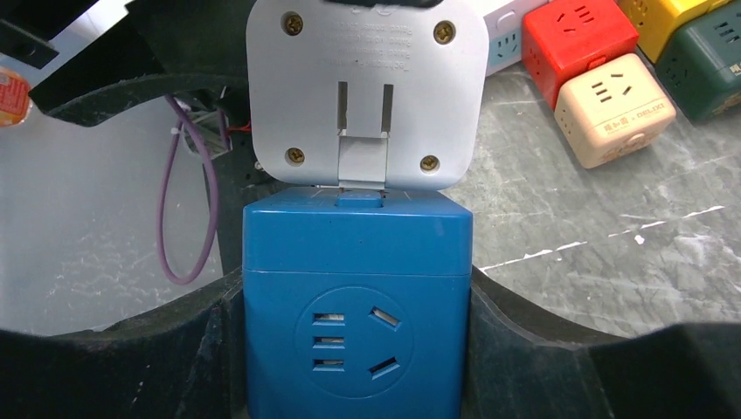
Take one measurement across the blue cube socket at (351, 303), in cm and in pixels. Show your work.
True size ≈ 5.6 cm
Opposite edges: (245, 303), (467, 303)
Apparent size = 467 - 245 = 222 px
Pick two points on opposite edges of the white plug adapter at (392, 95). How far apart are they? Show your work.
True size ≈ 6.6 cm
Opposite edges: (250, 95), (481, 95)
Apparent size = 481 - 250 = 231 px
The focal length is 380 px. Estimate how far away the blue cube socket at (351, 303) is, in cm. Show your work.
Distance from the camera = focal length * true size / apparent size = 380 * 5.6 / 222 = 9.6 cm
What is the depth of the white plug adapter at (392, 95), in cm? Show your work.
Distance from the camera = focal length * true size / apparent size = 380 * 6.6 / 231 = 10.9 cm
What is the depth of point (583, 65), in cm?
27.5
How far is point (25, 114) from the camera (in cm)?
55.7
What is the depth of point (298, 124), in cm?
10.9
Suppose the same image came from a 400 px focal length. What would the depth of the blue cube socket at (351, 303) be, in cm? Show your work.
Distance from the camera = focal length * true size / apparent size = 400 * 5.6 / 222 = 10.1 cm
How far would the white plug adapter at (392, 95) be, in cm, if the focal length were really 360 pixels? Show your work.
Distance from the camera = focal length * true size / apparent size = 360 * 6.6 / 231 = 10.3 cm
